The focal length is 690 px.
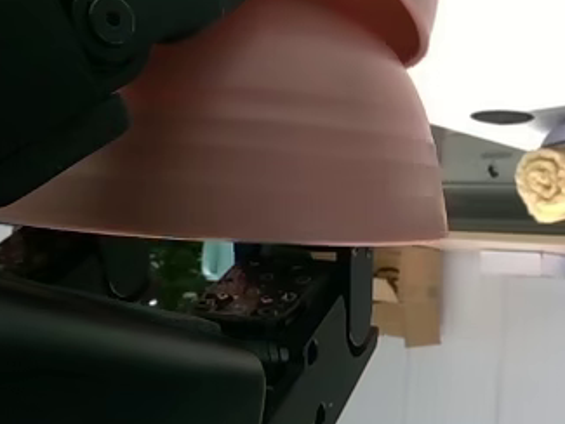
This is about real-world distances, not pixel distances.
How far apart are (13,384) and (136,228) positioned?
0.061 meters

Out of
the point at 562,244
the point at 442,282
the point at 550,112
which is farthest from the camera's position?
the point at 442,282

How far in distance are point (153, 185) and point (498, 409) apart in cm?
221.5

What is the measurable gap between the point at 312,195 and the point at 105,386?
0.220 ft

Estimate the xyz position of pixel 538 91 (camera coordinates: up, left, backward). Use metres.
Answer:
(0.095, -0.200, -0.533)

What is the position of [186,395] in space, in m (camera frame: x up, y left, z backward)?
(-0.022, 0.011, -0.082)

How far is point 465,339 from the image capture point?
2.233 metres

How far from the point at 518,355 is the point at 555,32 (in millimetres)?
1864

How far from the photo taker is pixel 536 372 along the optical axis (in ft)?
6.798

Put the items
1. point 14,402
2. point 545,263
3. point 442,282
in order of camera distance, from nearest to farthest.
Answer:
point 14,402 < point 545,263 < point 442,282

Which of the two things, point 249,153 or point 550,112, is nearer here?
point 249,153

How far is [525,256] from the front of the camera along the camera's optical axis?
2.043 m

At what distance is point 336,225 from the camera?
0.443ft

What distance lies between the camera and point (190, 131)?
133mm

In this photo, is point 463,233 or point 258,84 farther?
point 463,233

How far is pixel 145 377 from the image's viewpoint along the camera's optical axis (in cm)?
7.9

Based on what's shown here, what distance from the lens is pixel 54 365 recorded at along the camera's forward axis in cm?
7.3

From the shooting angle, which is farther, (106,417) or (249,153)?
(249,153)

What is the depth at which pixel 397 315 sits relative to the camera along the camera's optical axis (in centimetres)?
220.6

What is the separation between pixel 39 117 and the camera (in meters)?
0.092

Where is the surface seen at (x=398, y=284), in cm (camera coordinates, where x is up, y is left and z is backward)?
(-21.8, -35.5, -211.8)

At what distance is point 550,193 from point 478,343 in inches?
68.36

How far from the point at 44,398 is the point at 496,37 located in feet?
1.361
